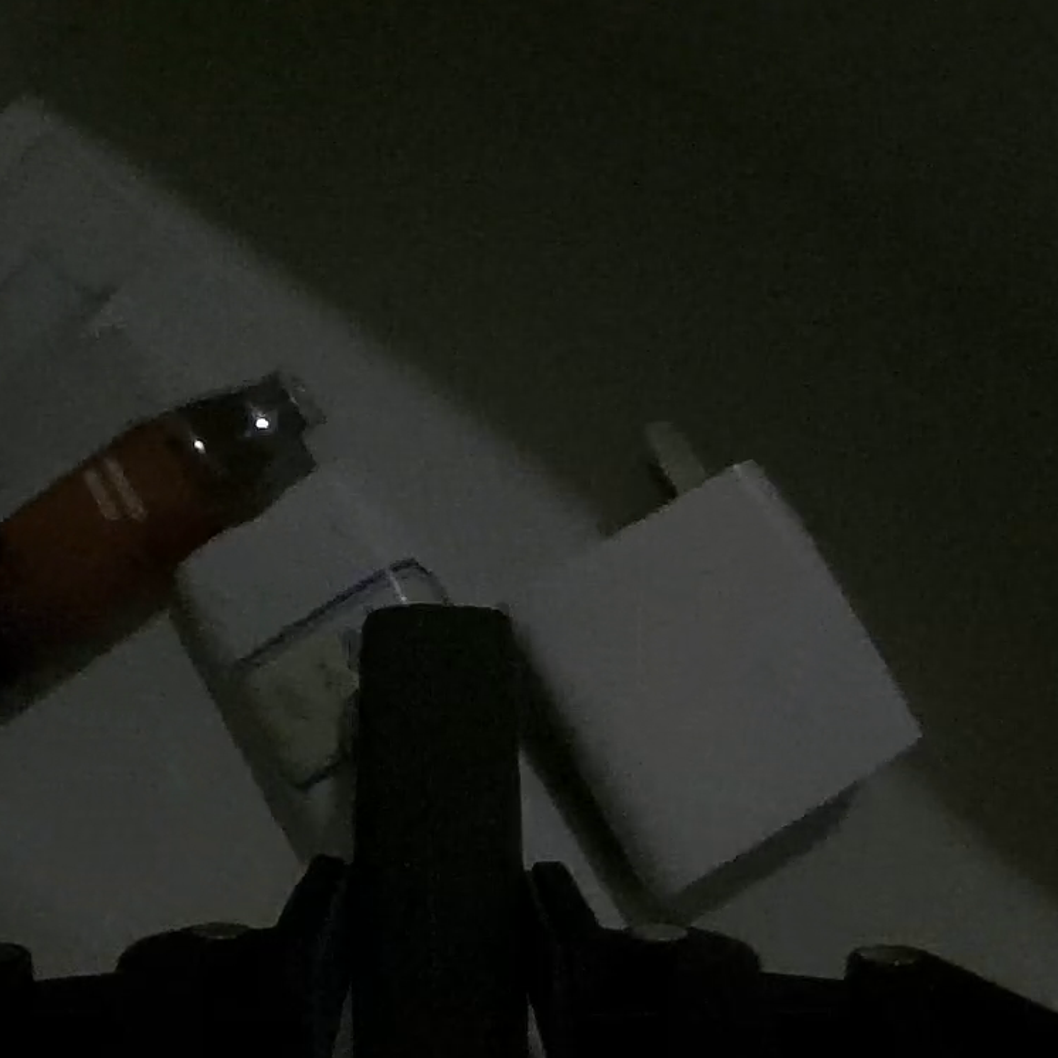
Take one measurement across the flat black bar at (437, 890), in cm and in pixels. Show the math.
Actual size: about 2.3 cm
Edges: (346, 892), (527, 890)
Apparent size = sqrt((527 - 346)^2 + (892 - 890)^2) = 181 px
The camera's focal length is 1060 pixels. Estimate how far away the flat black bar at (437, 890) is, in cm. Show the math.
Distance = focal length * actual size / apparent size = 1060 * 2.3 / 181 = 13.5 cm
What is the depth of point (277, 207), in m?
0.21
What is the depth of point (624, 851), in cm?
17.3
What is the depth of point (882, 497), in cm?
18.6
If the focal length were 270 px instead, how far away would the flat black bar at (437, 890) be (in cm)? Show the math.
Distance = focal length * actual size / apparent size = 270 * 2.3 / 181 = 3.4 cm
